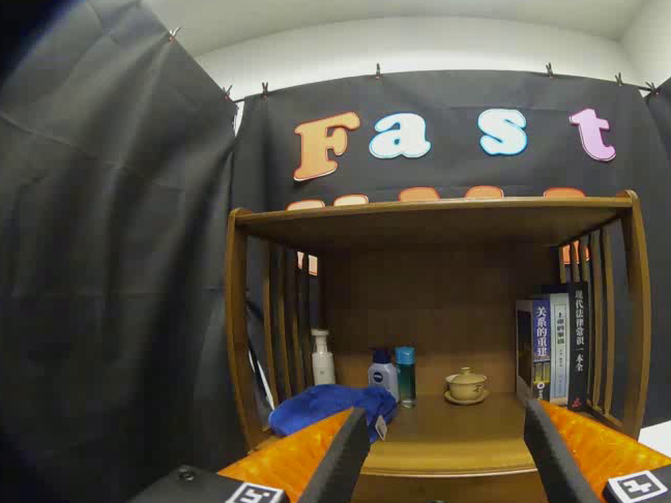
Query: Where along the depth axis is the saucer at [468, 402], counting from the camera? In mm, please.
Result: 597 mm
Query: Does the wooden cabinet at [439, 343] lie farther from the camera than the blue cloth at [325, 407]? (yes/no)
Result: yes
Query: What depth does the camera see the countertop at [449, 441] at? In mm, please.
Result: 443 mm
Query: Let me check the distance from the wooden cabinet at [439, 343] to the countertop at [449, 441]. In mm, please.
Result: 312 mm
